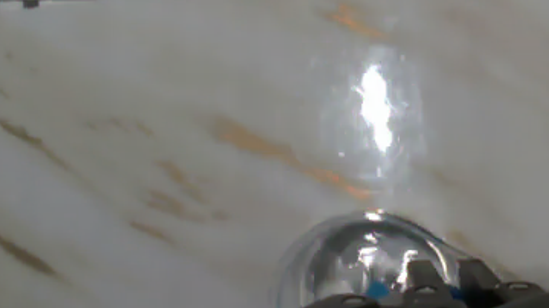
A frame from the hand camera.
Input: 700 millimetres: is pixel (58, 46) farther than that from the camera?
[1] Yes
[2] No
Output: 2
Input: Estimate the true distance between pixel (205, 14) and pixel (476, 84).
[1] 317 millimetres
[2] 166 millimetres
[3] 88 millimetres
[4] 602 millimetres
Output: 2
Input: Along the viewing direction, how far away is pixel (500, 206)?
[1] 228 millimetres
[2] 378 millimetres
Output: 2
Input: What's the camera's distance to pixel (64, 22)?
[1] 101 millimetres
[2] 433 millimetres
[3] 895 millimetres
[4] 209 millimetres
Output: 2
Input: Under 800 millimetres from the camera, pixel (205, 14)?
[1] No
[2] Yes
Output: 2
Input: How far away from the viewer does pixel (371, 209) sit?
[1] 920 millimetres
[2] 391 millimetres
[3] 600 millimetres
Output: 2
